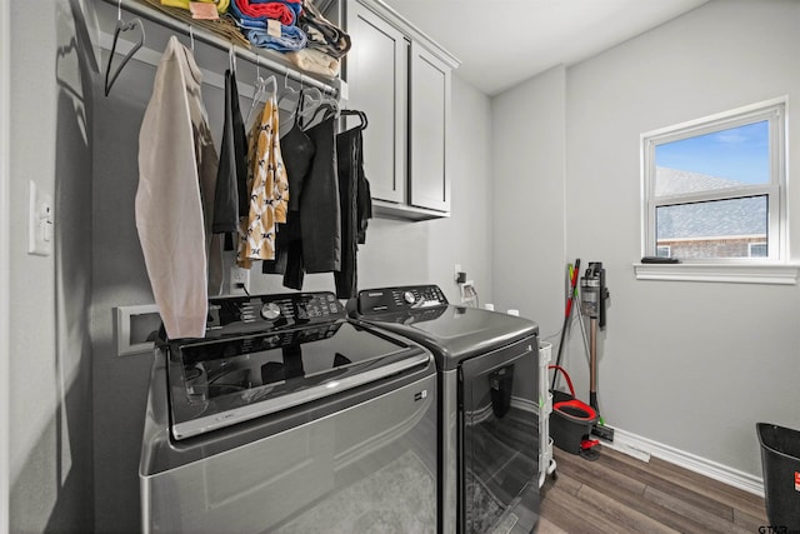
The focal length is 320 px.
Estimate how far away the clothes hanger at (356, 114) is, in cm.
133.9
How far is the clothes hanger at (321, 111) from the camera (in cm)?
130.5
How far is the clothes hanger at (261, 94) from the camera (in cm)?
119.7
